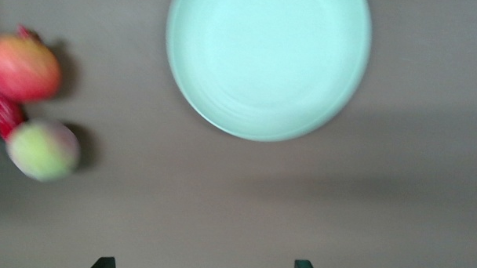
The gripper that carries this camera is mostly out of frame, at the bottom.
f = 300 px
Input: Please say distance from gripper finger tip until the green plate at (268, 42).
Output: ~288 millimetres
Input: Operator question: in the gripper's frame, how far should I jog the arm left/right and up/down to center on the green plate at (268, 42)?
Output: Right by 62 millimetres / up by 172 millimetres
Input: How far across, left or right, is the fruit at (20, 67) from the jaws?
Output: Left by 238 millimetres
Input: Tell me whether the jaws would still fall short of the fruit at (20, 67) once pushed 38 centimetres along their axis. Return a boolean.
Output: False
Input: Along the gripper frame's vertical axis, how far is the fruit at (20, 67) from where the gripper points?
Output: Up by 142 millimetres
